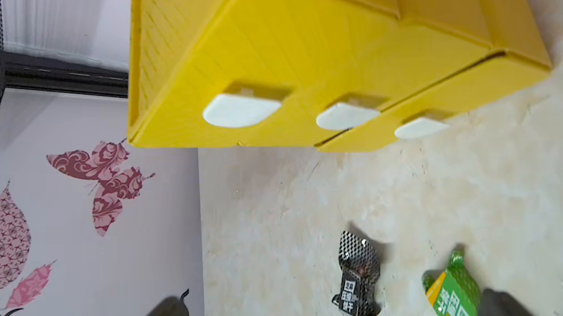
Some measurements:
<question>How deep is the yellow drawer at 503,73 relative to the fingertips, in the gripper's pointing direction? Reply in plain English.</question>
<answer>To be level with the yellow drawer at 503,73, the gripper must still advance 15.5cm.</answer>
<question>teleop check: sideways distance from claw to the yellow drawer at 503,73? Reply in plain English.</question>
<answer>The arm's lateral step to align the jaws with the yellow drawer at 503,73 is 10.4cm to the right.</answer>
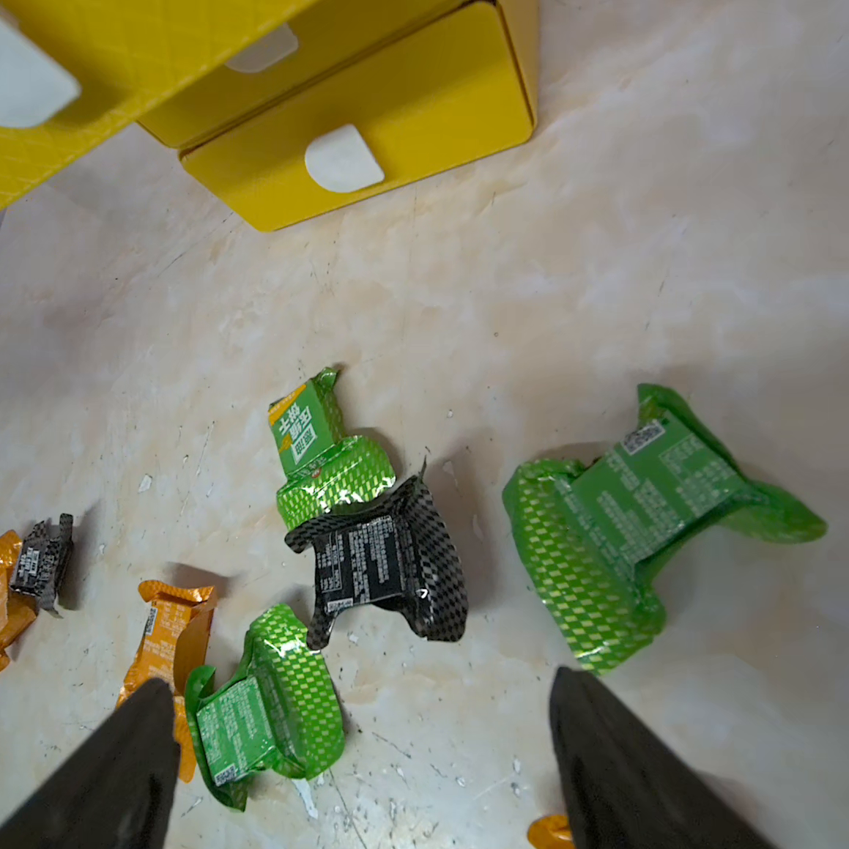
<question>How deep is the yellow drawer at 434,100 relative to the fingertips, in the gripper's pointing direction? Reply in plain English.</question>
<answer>To be level with the yellow drawer at 434,100, the gripper must still advance 20.0cm.</answer>
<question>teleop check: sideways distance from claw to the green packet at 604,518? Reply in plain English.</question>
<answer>The arm's lateral step to align the jaws with the green packet at 604,518 is 8.2cm to the right.</answer>
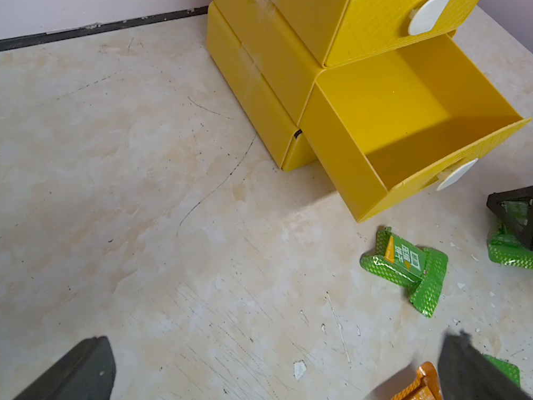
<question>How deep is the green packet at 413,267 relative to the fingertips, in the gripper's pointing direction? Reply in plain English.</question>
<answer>To be level with the green packet at 413,267, the gripper must still advance 20.9cm.</answer>
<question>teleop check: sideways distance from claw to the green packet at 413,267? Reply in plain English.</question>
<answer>The arm's lateral step to align the jaws with the green packet at 413,267 is 14.7cm to the right.</answer>
